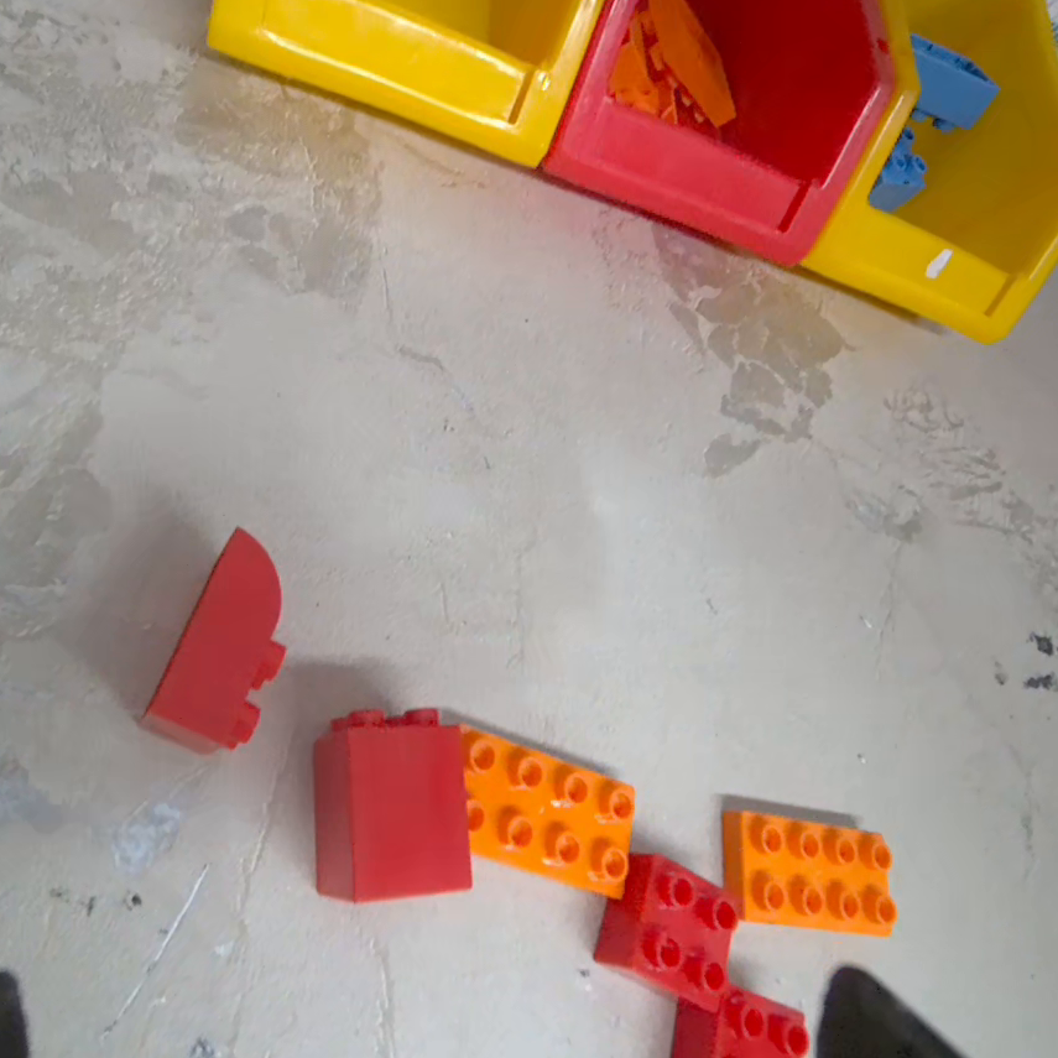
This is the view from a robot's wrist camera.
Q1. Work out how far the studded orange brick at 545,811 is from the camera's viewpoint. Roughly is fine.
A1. It's 25 cm away.

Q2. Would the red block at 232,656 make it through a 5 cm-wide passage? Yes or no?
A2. yes

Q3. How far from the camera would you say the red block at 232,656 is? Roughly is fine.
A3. It's roughly 20 cm from the lens.

